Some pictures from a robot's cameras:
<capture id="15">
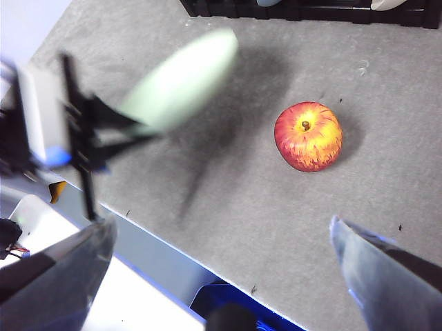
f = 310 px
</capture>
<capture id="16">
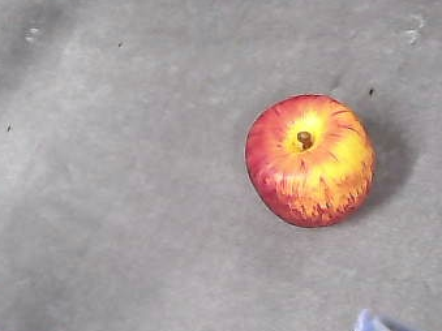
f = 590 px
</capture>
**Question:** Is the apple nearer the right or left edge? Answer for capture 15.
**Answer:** right

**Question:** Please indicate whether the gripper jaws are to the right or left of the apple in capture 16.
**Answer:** left

